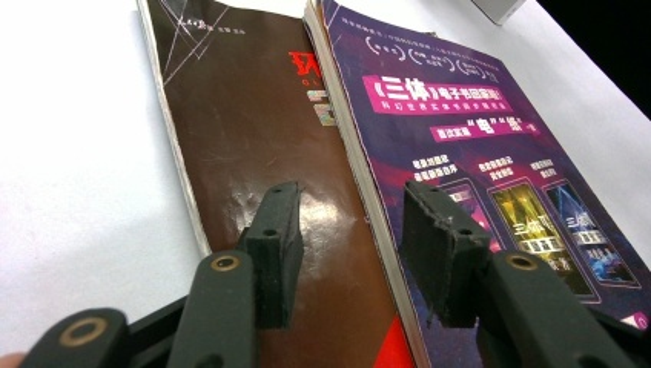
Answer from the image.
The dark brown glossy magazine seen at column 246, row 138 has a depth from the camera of 0.136 m.
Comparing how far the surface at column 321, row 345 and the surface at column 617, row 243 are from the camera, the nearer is the surface at column 321, row 345.
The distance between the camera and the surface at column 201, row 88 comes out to 0.138 m.
